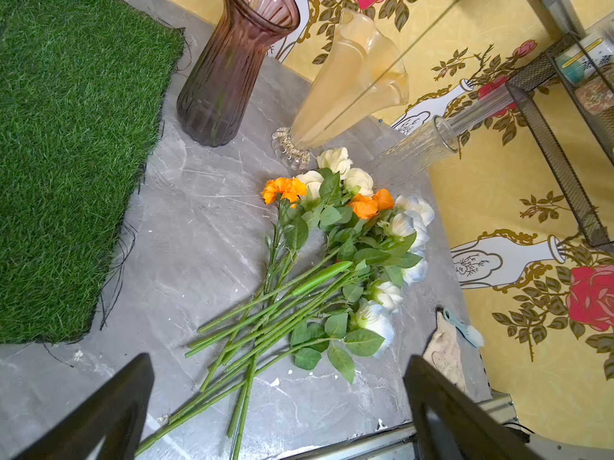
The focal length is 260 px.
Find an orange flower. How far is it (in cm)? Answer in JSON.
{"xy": [284, 186], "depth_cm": 42.4}
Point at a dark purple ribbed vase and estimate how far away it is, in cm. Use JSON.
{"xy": [217, 88], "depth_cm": 34.2}
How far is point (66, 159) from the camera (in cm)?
30.5
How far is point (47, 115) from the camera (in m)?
0.31
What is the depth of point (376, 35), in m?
0.40
